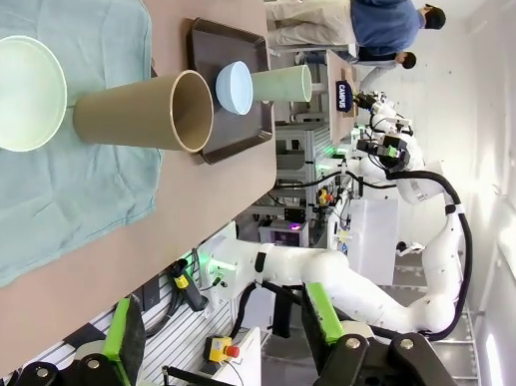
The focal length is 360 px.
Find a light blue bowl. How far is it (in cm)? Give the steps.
Position in the image: (235, 88)
Endpoints: (234, 63), (234, 113)
Apparent size = 113 - 63 = 50 px
True size ≈ 11.0 cm
Distance from the camera = focal length * true size / apparent size = 360 * 11.0 / 50 = 79.2 cm
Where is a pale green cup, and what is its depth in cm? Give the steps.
Position in the image: (287, 84)
Endpoints: (253, 83), (310, 83)
Apparent size = 310 - 253 = 57 px
True size ≈ 13.7 cm
Distance from the camera = focal length * true size / apparent size = 360 * 13.7 / 57 = 86.5 cm
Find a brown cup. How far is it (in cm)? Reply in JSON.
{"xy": [166, 111], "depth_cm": 35.2}
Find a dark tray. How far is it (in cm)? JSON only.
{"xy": [217, 44], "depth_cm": 80.7}
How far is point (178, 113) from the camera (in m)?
0.434
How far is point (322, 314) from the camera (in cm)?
12.2
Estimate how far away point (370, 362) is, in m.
0.096
